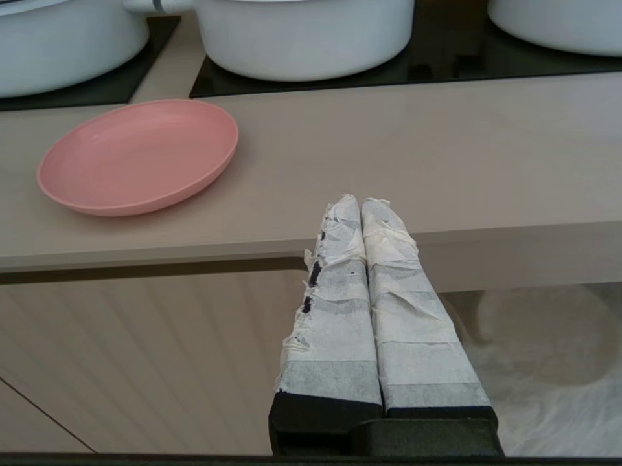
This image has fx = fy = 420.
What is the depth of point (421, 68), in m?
0.57
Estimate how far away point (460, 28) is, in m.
0.65
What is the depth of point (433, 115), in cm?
49.0
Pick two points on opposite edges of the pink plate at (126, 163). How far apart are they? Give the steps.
True span ≈ 19.1 cm
Endpoints: (43, 191), (237, 126)
Span in pixels = √((237 - 43)² + (191 - 126)²) = 205 px
